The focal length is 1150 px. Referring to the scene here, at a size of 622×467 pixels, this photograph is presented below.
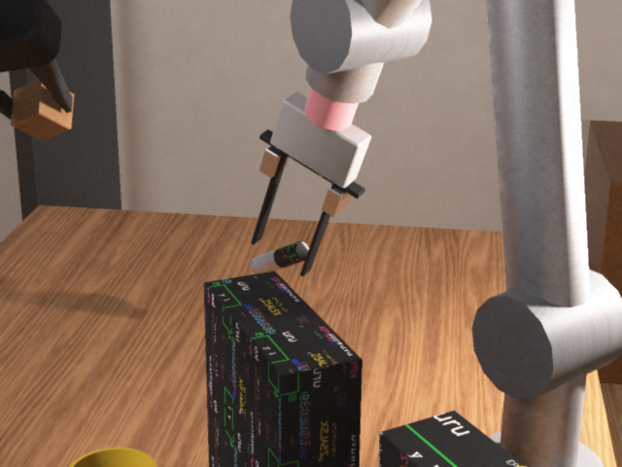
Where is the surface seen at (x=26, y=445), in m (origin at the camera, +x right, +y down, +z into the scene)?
(-0.260, 0.194, 1.051)

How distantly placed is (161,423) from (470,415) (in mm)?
296

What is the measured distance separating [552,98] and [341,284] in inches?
22.72

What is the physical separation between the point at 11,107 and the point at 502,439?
0.486m

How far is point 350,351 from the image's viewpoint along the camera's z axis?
76.1 centimetres

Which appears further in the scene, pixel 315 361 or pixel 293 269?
pixel 293 269

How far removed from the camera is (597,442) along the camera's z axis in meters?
1.064

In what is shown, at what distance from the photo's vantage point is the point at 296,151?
1110 mm

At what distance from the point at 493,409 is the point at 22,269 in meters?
0.625

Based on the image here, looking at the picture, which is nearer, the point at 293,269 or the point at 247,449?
the point at 247,449

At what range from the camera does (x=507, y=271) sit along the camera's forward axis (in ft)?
2.977

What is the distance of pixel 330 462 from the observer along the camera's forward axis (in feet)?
2.534

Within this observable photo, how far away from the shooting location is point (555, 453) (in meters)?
0.932

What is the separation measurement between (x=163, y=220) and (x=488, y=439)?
37.34 inches

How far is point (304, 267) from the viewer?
1.183 metres

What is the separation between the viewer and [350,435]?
77.1cm

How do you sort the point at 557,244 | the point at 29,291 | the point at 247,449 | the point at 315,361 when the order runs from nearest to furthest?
the point at 315,361 < the point at 247,449 < the point at 557,244 < the point at 29,291

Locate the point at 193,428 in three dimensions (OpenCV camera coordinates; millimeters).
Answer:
(-110, 183, 1080)

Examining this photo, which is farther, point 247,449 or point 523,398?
point 523,398

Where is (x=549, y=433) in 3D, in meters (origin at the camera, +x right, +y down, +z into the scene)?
(0.192, 0.161, 0.925)

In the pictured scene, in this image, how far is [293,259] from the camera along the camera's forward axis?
118.4cm

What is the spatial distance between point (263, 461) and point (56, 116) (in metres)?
0.327

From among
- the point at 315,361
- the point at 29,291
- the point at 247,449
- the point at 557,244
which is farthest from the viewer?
the point at 29,291
